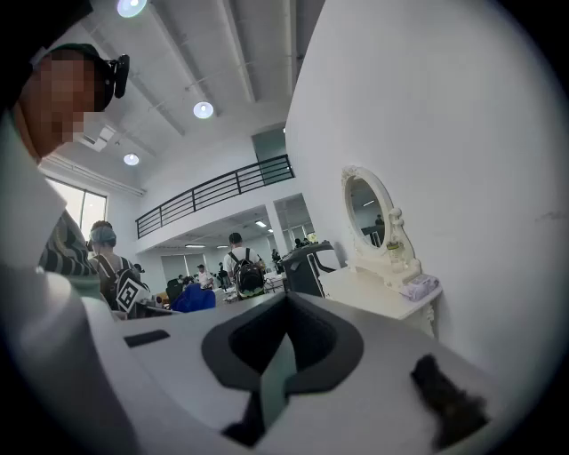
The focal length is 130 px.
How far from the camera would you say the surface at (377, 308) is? 1.7 ft
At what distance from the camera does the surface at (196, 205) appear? 11.6 ft
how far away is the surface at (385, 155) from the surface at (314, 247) 3.9 ft
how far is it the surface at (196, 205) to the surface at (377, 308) 14.6 ft
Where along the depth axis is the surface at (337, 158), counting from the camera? 3.6 ft
